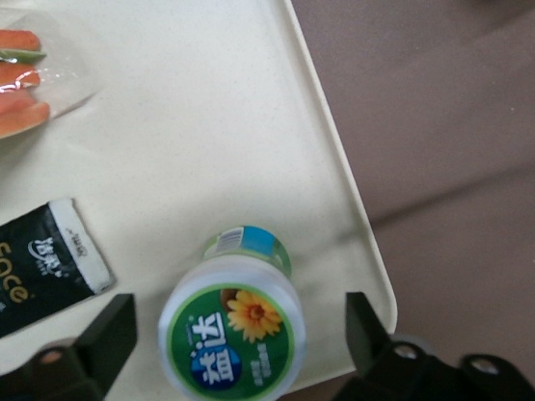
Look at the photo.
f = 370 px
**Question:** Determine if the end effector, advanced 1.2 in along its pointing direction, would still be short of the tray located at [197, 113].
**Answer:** Yes

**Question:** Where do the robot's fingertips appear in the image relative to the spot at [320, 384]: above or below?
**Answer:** The robot's fingertips appear above the spot at [320, 384] in the image.

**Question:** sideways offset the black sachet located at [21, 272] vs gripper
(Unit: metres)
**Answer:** From here, 0.114 m to the left.

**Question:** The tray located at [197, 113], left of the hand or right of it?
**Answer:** Left, judging by the image.

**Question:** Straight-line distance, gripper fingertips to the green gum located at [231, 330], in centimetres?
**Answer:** Roughly 1.9 cm.

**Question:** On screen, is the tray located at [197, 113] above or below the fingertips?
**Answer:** In the shot, the tray located at [197, 113] is above the fingertips.

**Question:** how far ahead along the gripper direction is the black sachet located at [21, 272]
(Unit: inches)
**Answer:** 1.2 in along the approach axis.

